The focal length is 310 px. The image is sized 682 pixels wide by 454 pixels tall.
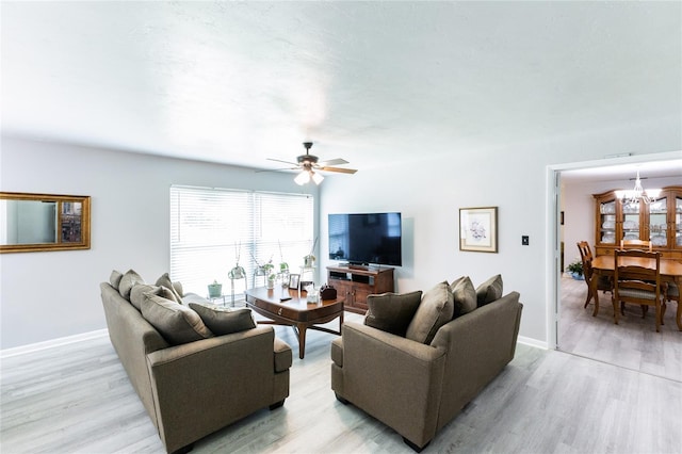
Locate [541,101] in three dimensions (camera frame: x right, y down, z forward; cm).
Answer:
(159, -99, 243)

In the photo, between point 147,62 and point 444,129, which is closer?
point 147,62

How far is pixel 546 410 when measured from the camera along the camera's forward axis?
2.32 m

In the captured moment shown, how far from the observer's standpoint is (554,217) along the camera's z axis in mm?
3434

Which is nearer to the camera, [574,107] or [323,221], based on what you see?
[574,107]

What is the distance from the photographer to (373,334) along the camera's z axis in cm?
216

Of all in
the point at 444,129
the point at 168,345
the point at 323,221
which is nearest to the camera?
the point at 168,345

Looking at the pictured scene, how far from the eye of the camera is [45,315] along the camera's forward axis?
11.5 ft

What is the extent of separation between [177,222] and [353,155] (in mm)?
2742

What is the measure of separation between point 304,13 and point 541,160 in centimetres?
324

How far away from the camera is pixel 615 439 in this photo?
202cm

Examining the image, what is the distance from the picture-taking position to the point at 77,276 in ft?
12.1

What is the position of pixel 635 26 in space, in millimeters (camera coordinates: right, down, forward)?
(1441, -983, 1498)

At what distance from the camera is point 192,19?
1434mm

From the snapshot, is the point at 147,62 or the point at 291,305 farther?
the point at 291,305

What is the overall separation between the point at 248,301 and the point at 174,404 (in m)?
2.05

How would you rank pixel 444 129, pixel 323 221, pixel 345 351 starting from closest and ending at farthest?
pixel 345 351 → pixel 444 129 → pixel 323 221

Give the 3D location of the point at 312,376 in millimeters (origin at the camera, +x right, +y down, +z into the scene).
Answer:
(-262, 1391, 2846)

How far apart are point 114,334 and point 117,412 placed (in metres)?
0.92

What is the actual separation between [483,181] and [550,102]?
160 centimetres

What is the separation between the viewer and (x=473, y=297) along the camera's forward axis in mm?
2410

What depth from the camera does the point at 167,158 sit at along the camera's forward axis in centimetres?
434

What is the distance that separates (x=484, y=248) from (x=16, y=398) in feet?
16.0
